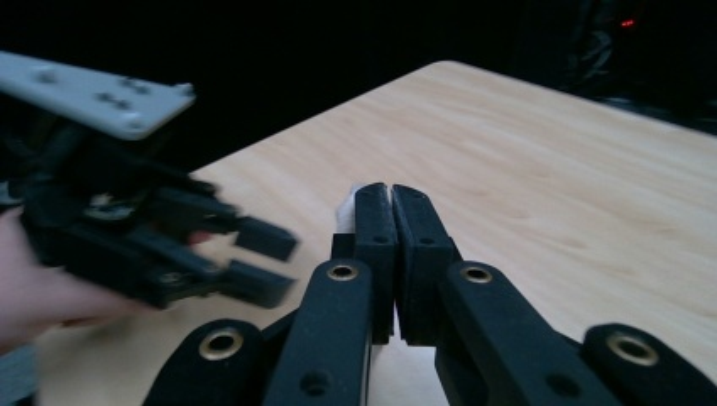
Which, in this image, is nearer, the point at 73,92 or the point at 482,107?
the point at 73,92

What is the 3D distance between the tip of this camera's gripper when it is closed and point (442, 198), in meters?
0.238

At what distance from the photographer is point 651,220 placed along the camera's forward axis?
0.299 m

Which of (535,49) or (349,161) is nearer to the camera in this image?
(349,161)

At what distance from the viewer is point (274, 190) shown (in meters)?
0.371

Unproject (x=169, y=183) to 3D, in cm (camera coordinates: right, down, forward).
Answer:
(-11.5, -1.2, 22.5)

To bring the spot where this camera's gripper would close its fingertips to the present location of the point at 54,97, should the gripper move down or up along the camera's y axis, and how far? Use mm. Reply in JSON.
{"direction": "up", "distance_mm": 50}

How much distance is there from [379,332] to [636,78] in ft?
4.992

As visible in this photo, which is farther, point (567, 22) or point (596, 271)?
point (567, 22)

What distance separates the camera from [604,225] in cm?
30.0

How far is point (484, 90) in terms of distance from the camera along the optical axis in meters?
0.492

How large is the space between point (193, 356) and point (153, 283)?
135 millimetres

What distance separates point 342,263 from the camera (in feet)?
0.230

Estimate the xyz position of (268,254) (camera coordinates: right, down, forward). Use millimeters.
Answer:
(-61, 35, 250)

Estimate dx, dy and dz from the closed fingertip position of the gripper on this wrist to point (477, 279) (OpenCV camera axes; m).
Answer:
(0.013, 0.007, -0.047)

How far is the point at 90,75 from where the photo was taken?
0.173 m

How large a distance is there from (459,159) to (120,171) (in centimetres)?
30.5

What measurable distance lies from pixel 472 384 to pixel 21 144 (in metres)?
0.200

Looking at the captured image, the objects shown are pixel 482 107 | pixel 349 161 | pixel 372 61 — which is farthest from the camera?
pixel 372 61

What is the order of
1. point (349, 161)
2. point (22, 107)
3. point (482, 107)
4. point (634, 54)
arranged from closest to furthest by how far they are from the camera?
1. point (22, 107)
2. point (349, 161)
3. point (482, 107)
4. point (634, 54)

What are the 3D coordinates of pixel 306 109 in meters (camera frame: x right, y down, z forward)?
(-0.135, -0.247, 0.972)

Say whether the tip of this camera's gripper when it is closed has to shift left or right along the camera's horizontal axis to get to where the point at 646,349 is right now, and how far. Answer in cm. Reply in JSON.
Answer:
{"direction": "right", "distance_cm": 3.3}

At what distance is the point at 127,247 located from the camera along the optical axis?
0.551 feet

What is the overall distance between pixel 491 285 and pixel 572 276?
24.6 cm

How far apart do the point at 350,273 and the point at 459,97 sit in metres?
0.464

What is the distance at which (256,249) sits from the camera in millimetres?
247

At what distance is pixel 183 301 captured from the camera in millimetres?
278
